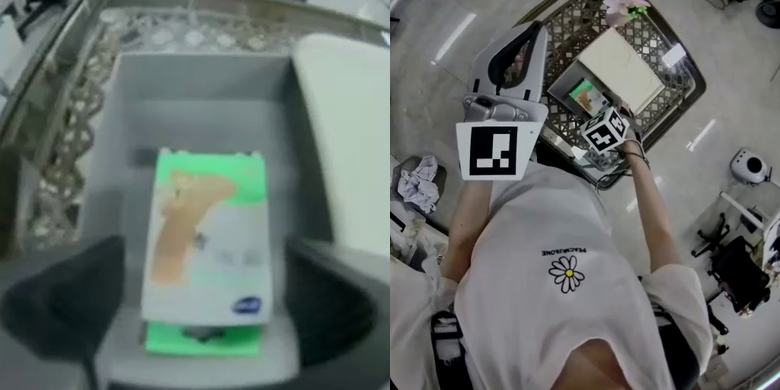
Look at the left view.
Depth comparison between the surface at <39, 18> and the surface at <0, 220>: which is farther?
The surface at <39, 18>

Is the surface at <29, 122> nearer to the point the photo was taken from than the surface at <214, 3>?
Yes

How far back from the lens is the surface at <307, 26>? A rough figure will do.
25 centimetres

